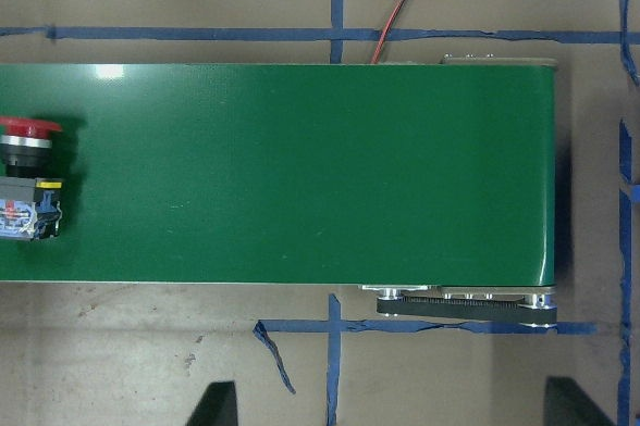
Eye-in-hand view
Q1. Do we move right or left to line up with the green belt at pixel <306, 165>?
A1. Left.

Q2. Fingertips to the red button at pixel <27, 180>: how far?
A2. Roughly 29 cm.

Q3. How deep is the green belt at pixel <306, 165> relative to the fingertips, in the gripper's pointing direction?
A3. Roughly 19 cm.

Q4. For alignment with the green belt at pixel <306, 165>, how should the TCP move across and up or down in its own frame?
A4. 4 cm left and 7 cm up.

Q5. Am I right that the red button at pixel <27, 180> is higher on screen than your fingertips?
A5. Yes.

